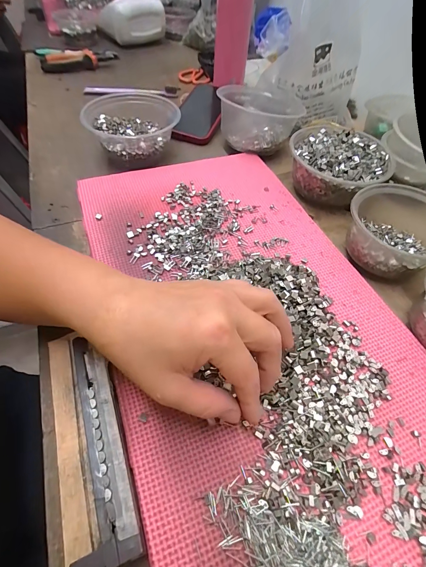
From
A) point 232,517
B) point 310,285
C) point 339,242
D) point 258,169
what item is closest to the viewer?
point 232,517

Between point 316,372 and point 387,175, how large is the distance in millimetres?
275

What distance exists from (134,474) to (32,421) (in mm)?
254

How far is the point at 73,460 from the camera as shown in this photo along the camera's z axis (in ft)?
0.689

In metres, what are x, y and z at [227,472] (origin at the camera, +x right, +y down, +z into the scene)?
(0.010, 0.134, 0.200)

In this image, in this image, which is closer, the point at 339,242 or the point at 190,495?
the point at 190,495

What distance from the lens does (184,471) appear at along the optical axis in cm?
19.9

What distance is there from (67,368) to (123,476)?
4.24 inches

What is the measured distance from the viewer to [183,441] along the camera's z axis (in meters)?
0.210

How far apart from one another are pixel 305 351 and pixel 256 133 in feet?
1.180

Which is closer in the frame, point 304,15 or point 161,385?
point 161,385

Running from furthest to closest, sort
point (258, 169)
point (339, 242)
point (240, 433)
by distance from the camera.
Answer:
point (258, 169) → point (339, 242) → point (240, 433)

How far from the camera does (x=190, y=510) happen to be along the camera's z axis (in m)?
0.187

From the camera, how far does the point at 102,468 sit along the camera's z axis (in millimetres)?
182

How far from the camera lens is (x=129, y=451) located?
0.205 metres

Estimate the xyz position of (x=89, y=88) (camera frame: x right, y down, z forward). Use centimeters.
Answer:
(-24.3, -38.6, 56.1)

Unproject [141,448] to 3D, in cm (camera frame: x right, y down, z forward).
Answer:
(-5.2, 12.0, 20.6)

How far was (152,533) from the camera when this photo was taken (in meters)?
0.179

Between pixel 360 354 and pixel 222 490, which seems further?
pixel 360 354

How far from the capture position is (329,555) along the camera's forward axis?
17.2cm

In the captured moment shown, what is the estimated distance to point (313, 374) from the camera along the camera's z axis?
24.2 centimetres

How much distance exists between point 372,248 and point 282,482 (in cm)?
24.8

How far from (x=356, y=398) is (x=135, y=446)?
0.178 meters
